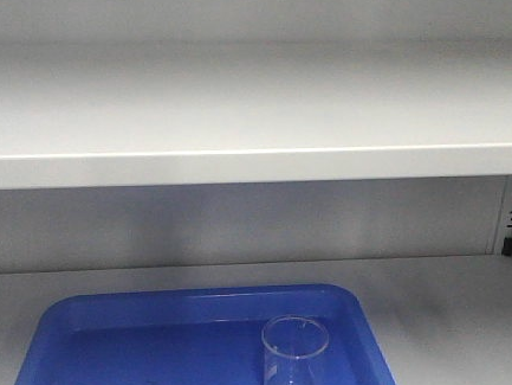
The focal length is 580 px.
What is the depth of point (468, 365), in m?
0.585
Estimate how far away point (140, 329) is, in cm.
62.5
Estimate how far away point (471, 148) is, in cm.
33.5
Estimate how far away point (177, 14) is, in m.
0.635
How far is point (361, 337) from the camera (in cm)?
57.7
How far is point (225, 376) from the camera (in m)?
0.564
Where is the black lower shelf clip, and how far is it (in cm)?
(509, 242), 78.0 cm
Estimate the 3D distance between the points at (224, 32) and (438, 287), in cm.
39.3
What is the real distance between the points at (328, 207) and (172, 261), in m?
0.214
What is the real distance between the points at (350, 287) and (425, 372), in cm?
16.0
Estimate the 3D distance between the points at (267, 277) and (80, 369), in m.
0.254
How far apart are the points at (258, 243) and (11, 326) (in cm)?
31.2
